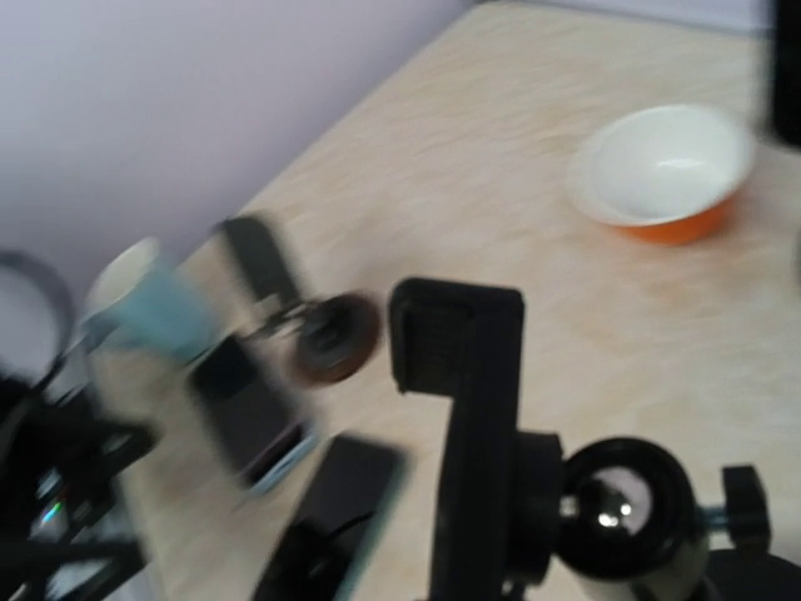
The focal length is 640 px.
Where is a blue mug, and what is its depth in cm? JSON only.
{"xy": [143, 306], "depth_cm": 56.1}
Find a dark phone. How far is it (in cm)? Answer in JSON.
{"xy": [785, 69], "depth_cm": 24.2}
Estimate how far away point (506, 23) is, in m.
0.75
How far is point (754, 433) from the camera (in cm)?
32.0
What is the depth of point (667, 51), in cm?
56.1
